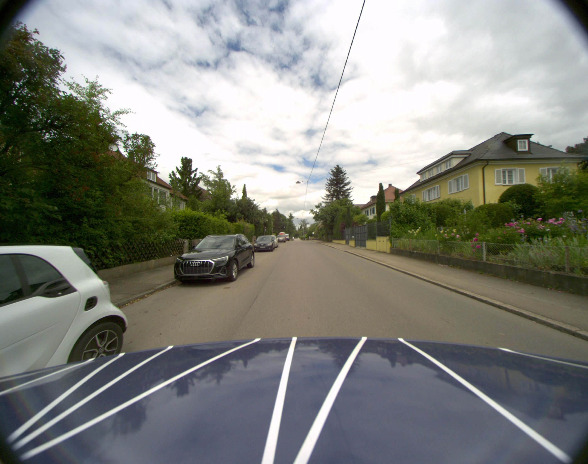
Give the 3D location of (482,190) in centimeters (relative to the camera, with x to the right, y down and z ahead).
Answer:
(1601, -376, 1765)

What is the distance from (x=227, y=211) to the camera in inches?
1131

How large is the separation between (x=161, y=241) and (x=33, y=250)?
4.22 metres

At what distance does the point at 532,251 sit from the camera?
18.9 feet

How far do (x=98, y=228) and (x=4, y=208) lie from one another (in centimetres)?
226

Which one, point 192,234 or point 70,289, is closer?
point 70,289

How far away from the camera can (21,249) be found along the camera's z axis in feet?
15.3

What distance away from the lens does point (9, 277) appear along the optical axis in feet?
5.78

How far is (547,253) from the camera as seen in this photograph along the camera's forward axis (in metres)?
5.10

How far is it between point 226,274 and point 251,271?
296cm

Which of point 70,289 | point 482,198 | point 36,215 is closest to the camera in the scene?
point 70,289

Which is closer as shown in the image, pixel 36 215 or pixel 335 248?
pixel 36 215

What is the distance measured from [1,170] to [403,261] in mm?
13183

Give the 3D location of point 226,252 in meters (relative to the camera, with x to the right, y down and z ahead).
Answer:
(-2.42, 0.64, 7.29)

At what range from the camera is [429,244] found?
9920mm

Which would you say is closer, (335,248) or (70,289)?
(70,289)

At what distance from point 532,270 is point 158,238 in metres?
12.9

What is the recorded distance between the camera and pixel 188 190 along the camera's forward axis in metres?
32.9

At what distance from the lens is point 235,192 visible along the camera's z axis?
30.9m

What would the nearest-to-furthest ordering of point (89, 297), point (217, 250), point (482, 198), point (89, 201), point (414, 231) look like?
point (89, 297)
point (89, 201)
point (217, 250)
point (414, 231)
point (482, 198)

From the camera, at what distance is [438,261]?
8634 mm

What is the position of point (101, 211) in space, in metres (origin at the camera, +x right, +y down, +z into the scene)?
(-6.02, -0.72, 6.42)

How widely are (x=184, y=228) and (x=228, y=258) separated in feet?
26.4
